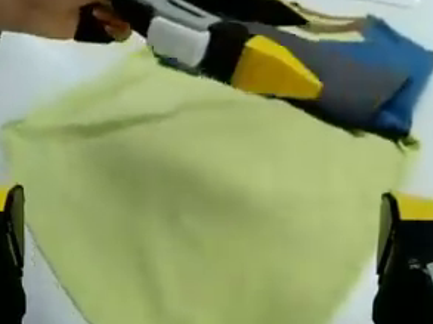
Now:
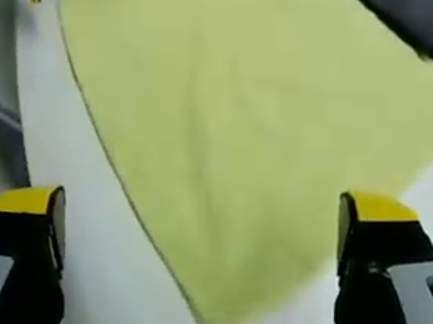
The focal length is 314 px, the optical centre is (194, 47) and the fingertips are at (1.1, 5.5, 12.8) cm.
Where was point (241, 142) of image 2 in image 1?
[192, 275]
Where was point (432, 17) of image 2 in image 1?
[360, 89]
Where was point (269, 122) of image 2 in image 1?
[215, 248]
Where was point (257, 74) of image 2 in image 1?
[196, 205]
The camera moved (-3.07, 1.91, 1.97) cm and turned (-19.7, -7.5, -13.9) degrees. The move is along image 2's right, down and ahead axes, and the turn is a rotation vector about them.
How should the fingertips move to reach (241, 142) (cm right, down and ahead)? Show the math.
Same point in image 1: (192, 275)
Lens distortion: too large to triangulate
Estimated depth ≈ 17.1 cm
Right of the camera ≈ 2.6 cm
Down from the camera ≈ 5.4 cm
Offset = (right, down, depth) - fingertips = (2.6, 5.4, 17.1) - (1.1, 5.5, 12.8) = (1.5, -0.1, 4.3) cm
If I closed now, would that point be between the fingertips? no
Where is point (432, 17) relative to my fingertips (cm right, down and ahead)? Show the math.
Same point in image 1: (360, 89)
Lens distortion: too large to triangulate
Estimated depth ≈ 21.9 cm
Right of the camera ≈ 21.0 cm
Down from the camera ≈ -2.7 cm
Offset = (right, down, depth) - fingertips = (21.0, -2.7, 21.9) - (1.1, 5.5, 12.8) = (19.9, -8.2, 9.1) cm
If I closed now, would that point be between the fingertips? no
